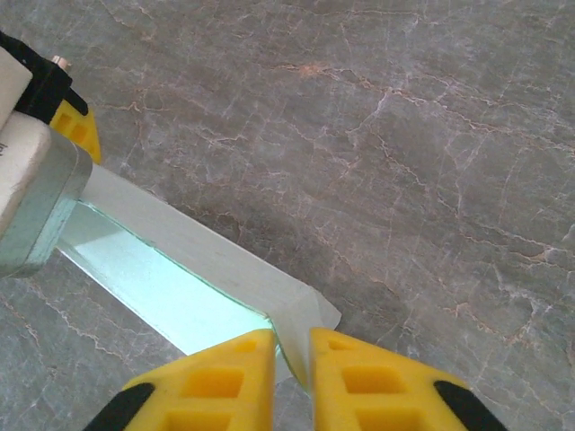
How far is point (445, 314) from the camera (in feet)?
0.662

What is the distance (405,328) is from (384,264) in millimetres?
39

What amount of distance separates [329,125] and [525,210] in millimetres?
134

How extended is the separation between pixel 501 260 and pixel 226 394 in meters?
0.187

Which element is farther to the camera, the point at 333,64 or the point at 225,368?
the point at 333,64

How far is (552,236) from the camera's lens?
0.198 meters

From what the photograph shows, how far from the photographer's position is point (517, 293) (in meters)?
0.196

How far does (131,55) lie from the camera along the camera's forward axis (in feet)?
1.023

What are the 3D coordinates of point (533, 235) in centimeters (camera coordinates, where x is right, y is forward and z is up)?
(14.0, 20.1, -1.3)

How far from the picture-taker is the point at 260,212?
245 mm

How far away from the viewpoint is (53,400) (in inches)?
9.70

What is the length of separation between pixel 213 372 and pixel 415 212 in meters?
0.179

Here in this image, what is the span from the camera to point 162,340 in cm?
23.8

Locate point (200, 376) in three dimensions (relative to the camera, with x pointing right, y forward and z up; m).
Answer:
(-0.018, 0.071, -0.033)

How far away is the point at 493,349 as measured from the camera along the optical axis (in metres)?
0.192

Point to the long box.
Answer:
[171,269]

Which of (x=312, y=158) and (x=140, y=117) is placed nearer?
(x=312, y=158)

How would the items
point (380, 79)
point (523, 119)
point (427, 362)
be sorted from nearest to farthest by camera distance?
point (427, 362) → point (523, 119) → point (380, 79)
